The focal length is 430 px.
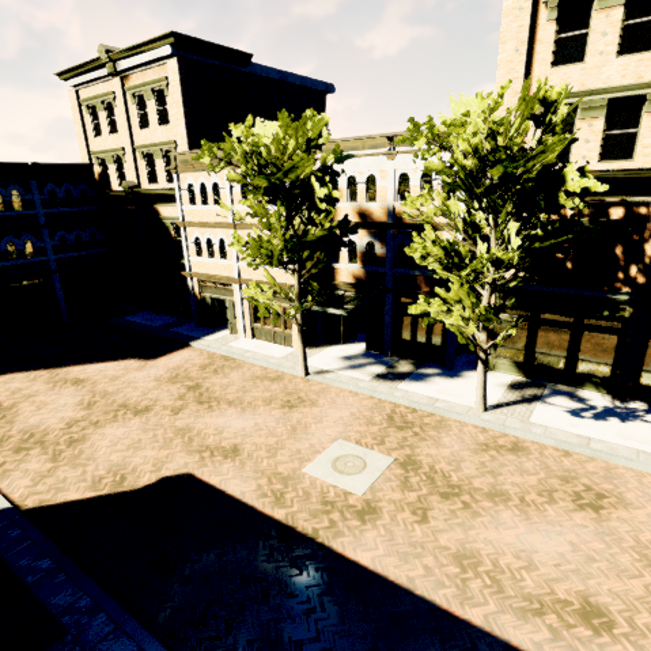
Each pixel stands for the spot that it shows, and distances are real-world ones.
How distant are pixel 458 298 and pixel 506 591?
8.57 metres

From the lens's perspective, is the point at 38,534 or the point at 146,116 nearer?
the point at 38,534

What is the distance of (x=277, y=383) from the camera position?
61.2 ft

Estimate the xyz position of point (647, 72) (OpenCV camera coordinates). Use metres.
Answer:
(9.71, -7.58, 13.72)

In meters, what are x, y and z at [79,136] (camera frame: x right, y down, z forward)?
(-16.13, -12.28, 28.76)

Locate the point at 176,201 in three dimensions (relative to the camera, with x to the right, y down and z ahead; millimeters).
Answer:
(-8743, -7137, 25552)

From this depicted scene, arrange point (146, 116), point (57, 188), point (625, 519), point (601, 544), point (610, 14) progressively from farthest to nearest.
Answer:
point (57, 188), point (146, 116), point (610, 14), point (625, 519), point (601, 544)

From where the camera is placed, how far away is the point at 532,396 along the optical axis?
54.7 ft

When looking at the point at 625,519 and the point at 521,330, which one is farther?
the point at 521,330

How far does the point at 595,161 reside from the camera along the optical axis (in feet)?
49.1

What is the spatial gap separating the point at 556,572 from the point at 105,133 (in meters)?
31.3

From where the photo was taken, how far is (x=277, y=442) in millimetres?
14289

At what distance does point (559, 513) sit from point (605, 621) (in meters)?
2.97

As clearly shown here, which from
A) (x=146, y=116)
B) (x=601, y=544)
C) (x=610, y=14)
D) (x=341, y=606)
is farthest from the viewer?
(x=146, y=116)

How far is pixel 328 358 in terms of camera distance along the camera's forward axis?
20.9 metres

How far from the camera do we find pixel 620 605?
27.7ft

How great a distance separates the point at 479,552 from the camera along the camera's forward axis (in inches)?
385

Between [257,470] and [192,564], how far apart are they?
3568 mm

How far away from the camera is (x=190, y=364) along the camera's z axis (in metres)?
21.0

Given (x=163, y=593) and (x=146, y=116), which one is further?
(x=146, y=116)

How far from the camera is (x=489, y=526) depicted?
10.5 meters

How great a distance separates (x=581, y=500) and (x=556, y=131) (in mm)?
10614

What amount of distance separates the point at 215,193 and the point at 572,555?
20961mm
